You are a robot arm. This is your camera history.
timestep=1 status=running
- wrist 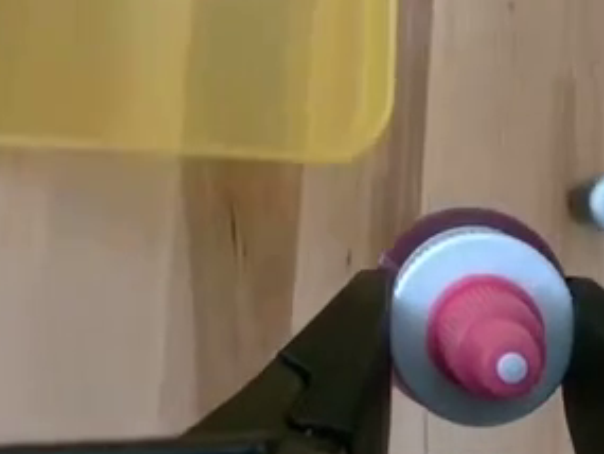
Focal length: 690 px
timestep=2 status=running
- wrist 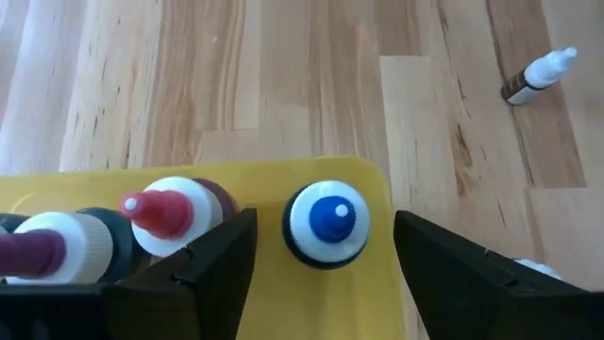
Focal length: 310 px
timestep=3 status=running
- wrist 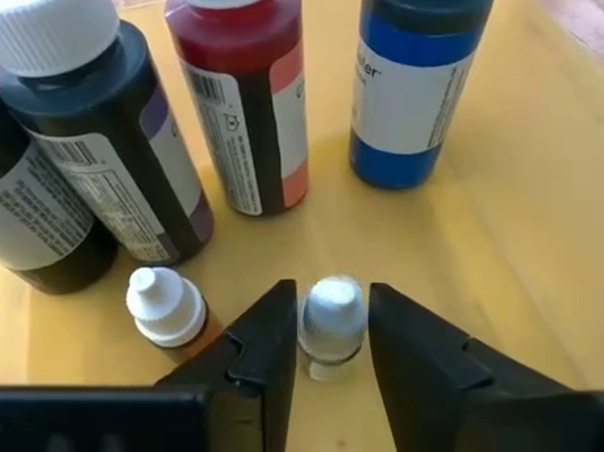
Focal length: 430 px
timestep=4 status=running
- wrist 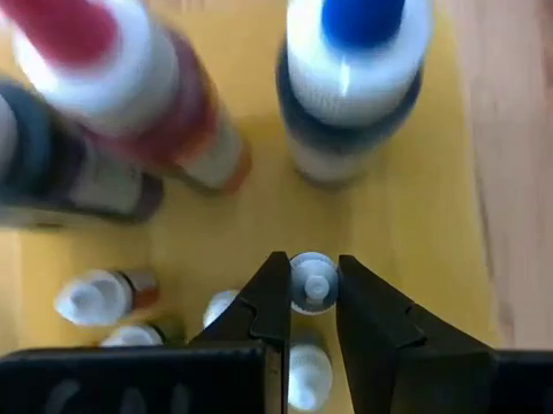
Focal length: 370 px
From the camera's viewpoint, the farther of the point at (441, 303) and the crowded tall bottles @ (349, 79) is the point at (441, 303).
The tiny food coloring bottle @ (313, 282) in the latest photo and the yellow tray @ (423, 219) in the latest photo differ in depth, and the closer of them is the tiny food coloring bottle.
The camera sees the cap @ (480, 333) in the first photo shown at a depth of 8.5 cm.
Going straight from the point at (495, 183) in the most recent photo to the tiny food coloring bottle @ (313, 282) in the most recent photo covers 10.7 cm.
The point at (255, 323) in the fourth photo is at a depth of 6.6 cm.
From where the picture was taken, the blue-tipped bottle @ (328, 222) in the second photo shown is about 8.9 cm away.
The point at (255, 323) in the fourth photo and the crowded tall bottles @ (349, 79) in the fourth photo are 4.7 cm apart.
